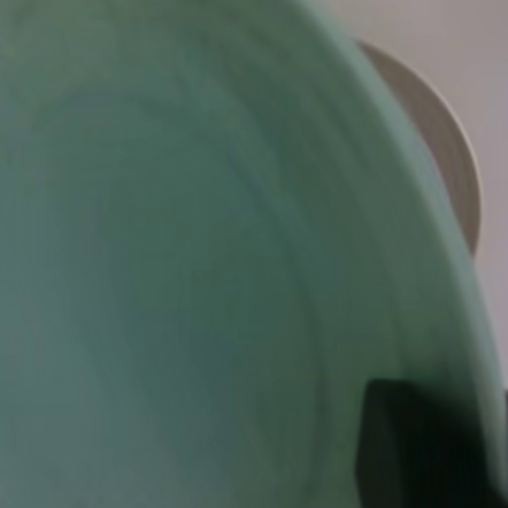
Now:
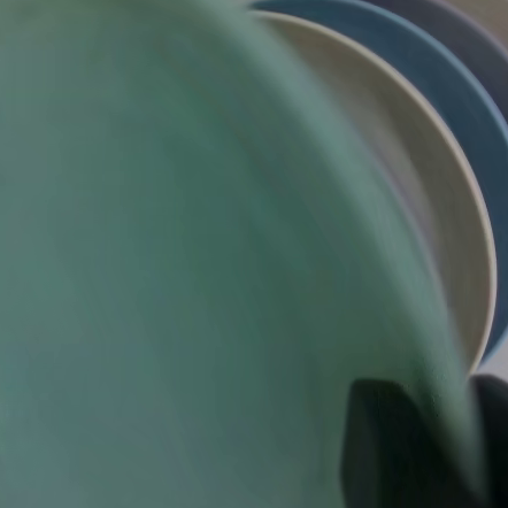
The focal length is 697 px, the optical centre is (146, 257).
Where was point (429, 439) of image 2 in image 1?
on the gripper
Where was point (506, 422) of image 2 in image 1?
on the gripper
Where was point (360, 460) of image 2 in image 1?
on the gripper
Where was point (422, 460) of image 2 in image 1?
on the gripper
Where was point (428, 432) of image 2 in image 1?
on the gripper
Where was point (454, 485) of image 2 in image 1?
on the gripper
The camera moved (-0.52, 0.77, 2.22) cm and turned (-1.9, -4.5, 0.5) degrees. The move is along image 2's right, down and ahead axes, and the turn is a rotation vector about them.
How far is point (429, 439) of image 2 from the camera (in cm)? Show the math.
In image 1: it moves with the camera, so can't triangulate
Depth ≈ 10.2 cm
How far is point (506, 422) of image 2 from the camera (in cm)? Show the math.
In image 1: it moves with the camera, so can't triangulate
Depth ≈ 10.9 cm
